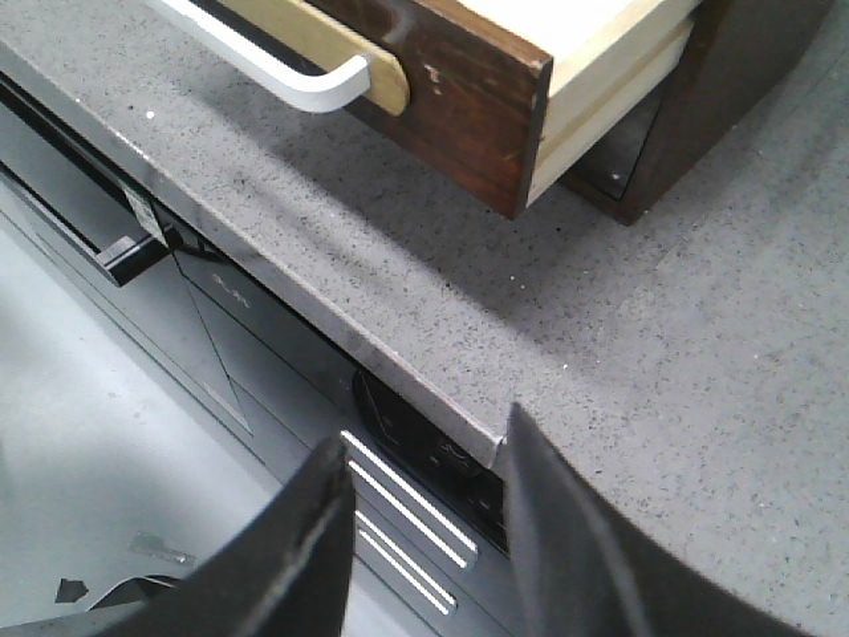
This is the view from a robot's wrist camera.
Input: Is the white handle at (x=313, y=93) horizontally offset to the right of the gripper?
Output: no
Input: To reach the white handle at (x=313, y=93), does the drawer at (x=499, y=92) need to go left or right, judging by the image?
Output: left
